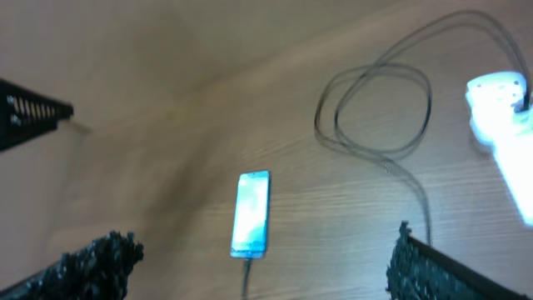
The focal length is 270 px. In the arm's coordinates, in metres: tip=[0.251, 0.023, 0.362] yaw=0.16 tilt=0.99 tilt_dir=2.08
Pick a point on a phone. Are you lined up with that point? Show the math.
Phone: pixel (251, 224)
Going straight down, the gripper lands at: (382, 279)
Error right in the image ≈ -0.223 m
Error up in the image ≈ 0.099 m
Image right, in the arm's axes = (cos(yaw), sin(yaw)) = (cos(0.16), sin(0.16)) = (0.987, 0.159)
Image up, in the arm's axes = (-sin(yaw), cos(yaw)) = (-0.159, 0.987)
Move = error right · image right + error up · image up = -0.223 · (0.987, 0.159) + 0.099 · (-0.159, 0.987) = (-0.236, 0.062) m
New position = tip + move = (0.251, 0.023) + (-0.236, 0.062) = (0.015, 0.085) m
Distance to move = √((-0.236)² + 0.062²) = 0.244 m
Lined up (within 0.02 m)? 0.244 ≥ 0.02, so no
